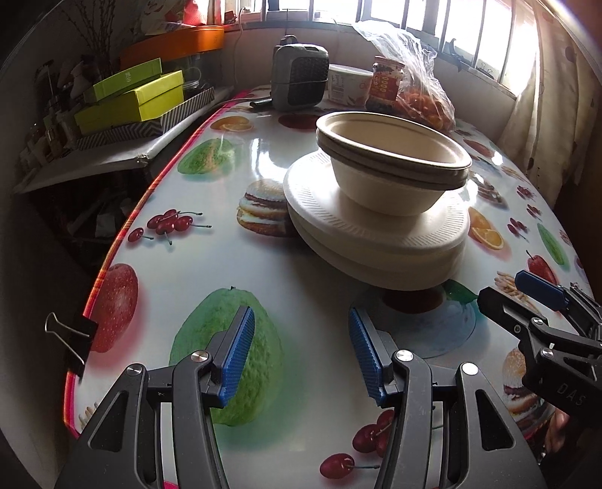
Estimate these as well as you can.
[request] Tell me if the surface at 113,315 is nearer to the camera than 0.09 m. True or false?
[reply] false
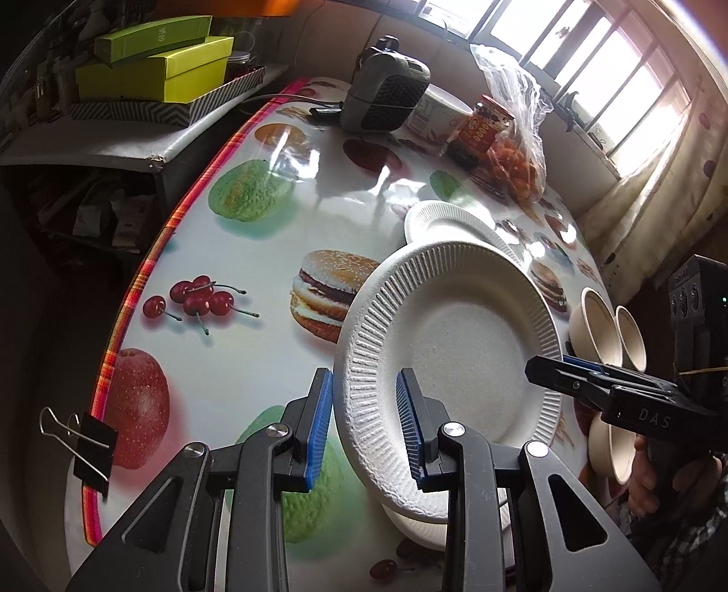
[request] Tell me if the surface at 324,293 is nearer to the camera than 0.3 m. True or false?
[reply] true
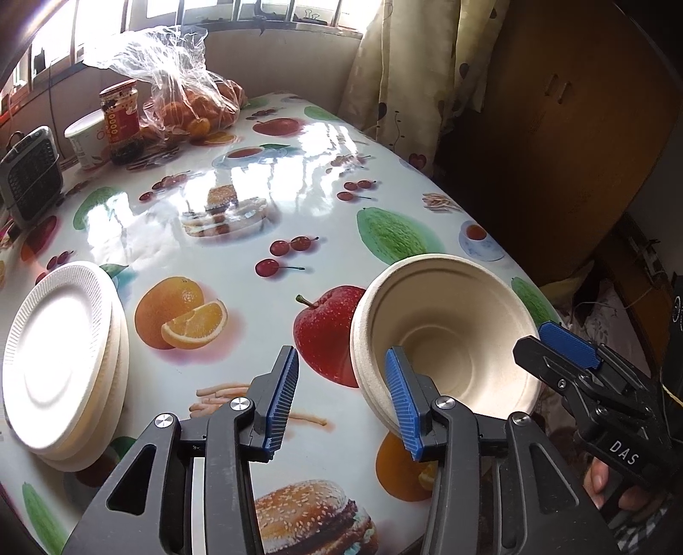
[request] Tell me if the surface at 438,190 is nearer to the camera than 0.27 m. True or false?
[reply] false
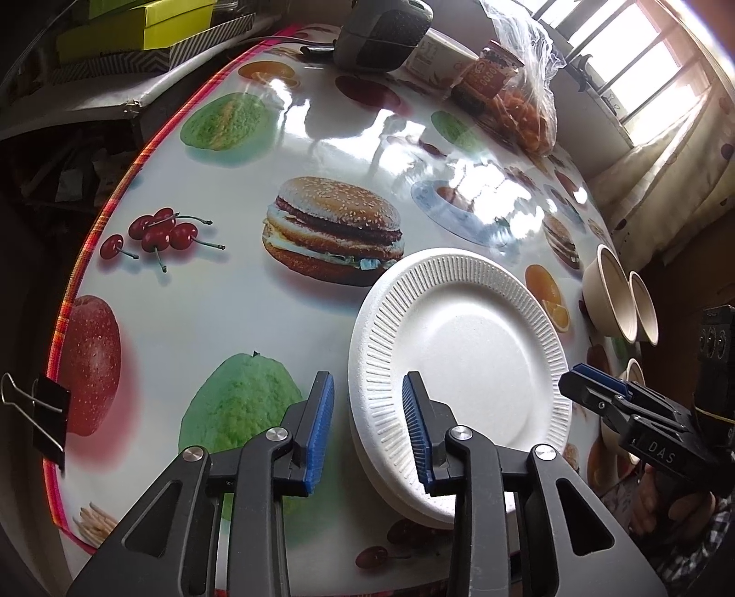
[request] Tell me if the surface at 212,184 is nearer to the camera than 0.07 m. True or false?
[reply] false
